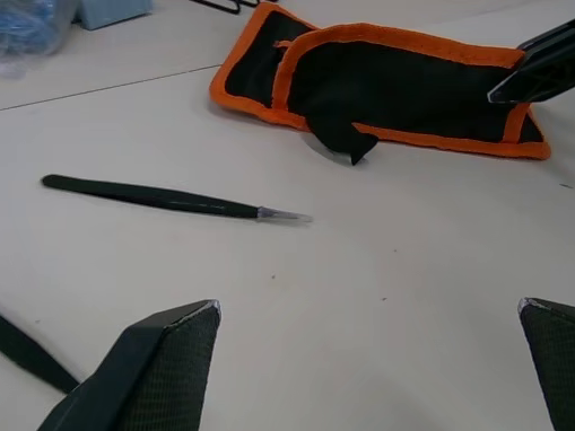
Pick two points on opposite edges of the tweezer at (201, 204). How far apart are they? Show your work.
True size ≈ 12.6 cm
Edge pixels: (42, 178), (305, 222)
Size in pixels = √((305 - 42)² + (222 - 178)²) = 267 px
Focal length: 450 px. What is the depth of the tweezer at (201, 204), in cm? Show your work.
Depth = focal length × true size / size in pixels = 450 × 12.6 / 267 = 21.2 cm
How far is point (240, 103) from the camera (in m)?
0.266
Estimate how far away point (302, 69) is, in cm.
26.1
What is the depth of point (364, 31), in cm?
24.9
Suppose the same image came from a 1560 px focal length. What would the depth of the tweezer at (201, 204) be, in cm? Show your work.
Depth = focal length × true size / size in pixels = 1560 × 12.6 / 267 = 73.6 cm
